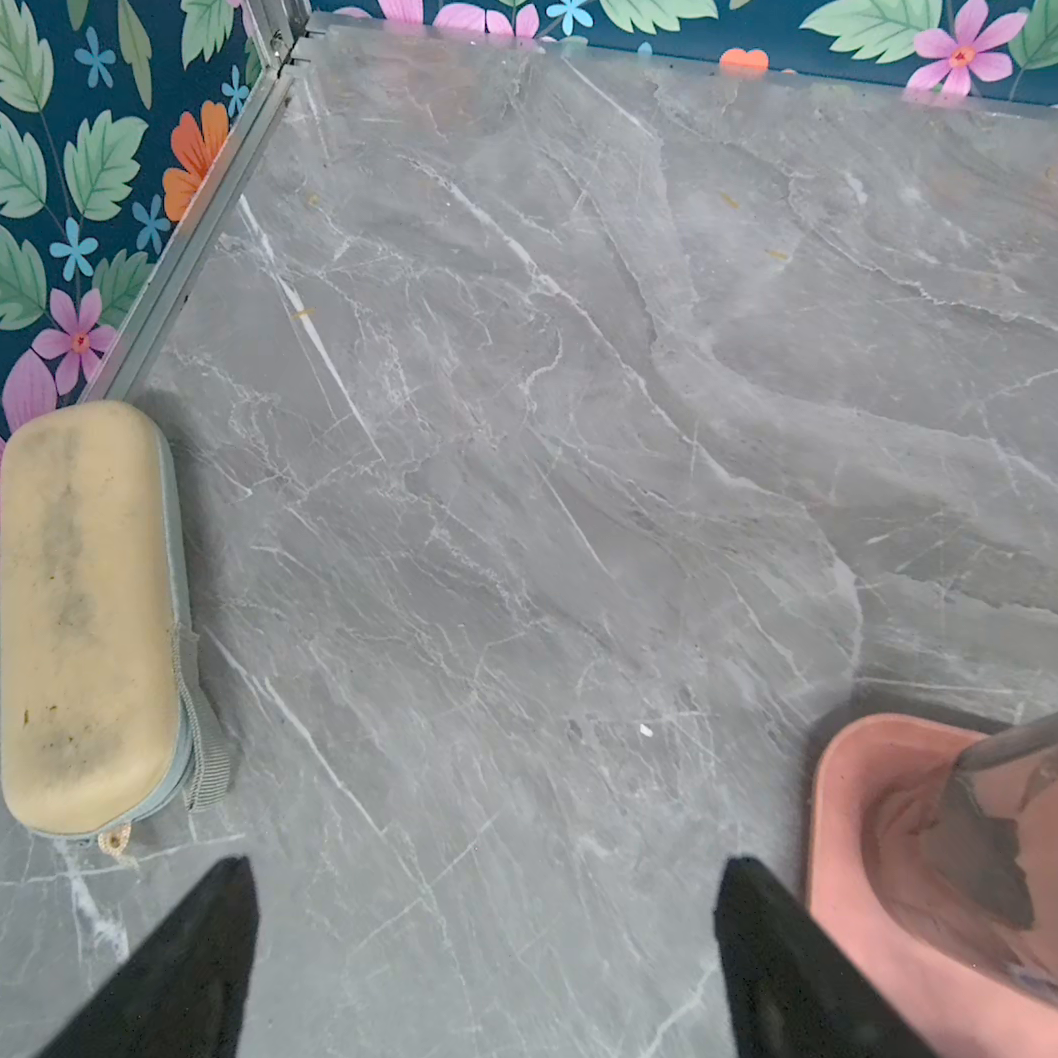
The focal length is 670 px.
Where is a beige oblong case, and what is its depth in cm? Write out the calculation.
Location: (106, 710)
Edge pixels: (46, 415), (125, 824)
Apparent span = sqrt((125 - 46)^2 + (824 - 415)^2) = 417 px
Physical span ≈ 17.4 cm
Distance = focal length * physical span / apparent span = 670 * 17.4 / 417 = 28.0 cm
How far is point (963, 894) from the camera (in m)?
0.19
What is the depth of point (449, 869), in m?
0.27
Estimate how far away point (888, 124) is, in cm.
41.9
